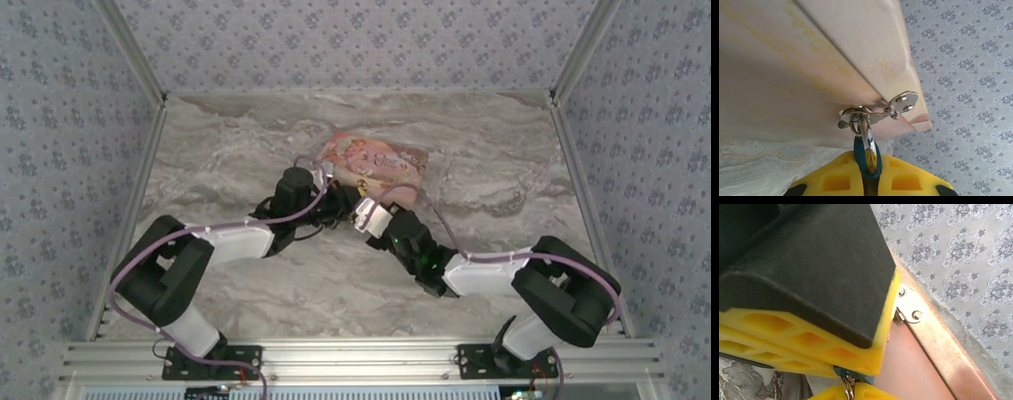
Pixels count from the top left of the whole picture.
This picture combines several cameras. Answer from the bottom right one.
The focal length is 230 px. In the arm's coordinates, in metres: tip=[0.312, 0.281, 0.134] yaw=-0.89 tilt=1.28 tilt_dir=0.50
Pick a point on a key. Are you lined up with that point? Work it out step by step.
Key: pixel (848, 391)
Where the gripper would land if it went straight down: (849, 396)
Gap right in the picture ≈ -0.007 m
Gap up in the picture ≈ -0.004 m
Picture right, in the arm's axes = (cos(yaw), sin(yaw)) = (cos(-0.89), sin(-0.89)) = (0.629, -0.777)
Picture up, in the arm's axes = (-sin(yaw), cos(yaw)) = (0.777, 0.629)
Move = gap right * picture right + gap up * picture up = -0.007 * (0.629, -0.777) + (-0.004) * (0.777, 0.629) = (-0.008, 0.003) m
Goal = tip + move = (0.312, 0.281) + (-0.008, 0.003) = (0.304, 0.284) m
Length of the move = sqrt((-0.008)^2 + 0.003^2) = 0.009 m
Lined up (within 0.02 m)? 0.009 < 0.02, so yes
